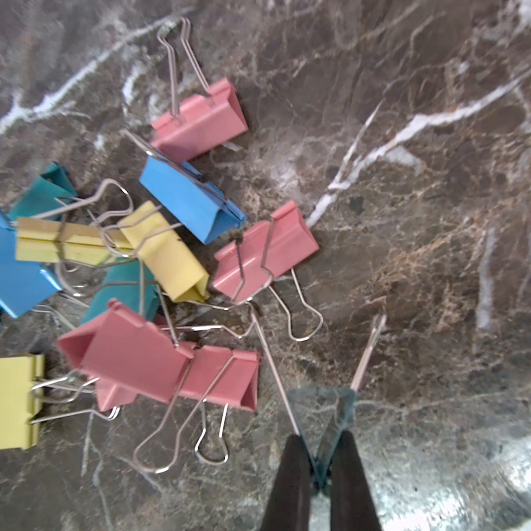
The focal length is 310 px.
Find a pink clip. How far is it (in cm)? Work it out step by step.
Position in the image: (279, 244)
Endpoints: (215, 287), (305, 224)
Size in the image = sqrt((305 - 215)^2 + (287 - 224)^2) = 110 px
Physical size ≈ 5.3 cm
Distance from the camera = focal length * physical size / size in the image = 310 * 5.3 / 110 = 14.9 cm
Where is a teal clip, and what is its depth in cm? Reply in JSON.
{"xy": [53, 186], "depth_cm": 18.5}
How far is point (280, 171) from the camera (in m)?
0.17
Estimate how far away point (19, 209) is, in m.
0.18
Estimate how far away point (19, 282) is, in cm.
16.2
